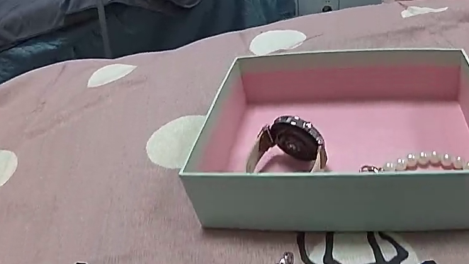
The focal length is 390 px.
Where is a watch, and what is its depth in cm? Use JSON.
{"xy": [290, 135], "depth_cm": 26.9}
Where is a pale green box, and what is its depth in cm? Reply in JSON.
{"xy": [412, 200], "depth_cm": 20.3}
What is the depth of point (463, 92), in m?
0.290
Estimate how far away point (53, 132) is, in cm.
35.7
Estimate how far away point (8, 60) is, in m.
1.010
